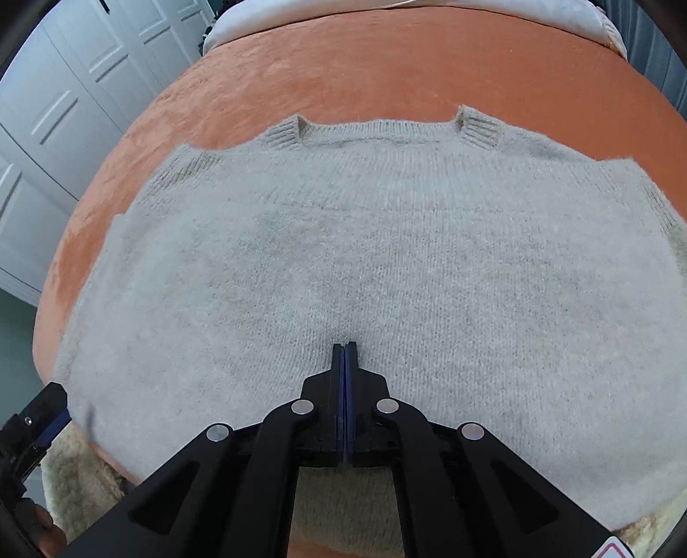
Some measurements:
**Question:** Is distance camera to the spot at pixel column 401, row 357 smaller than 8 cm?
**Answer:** no

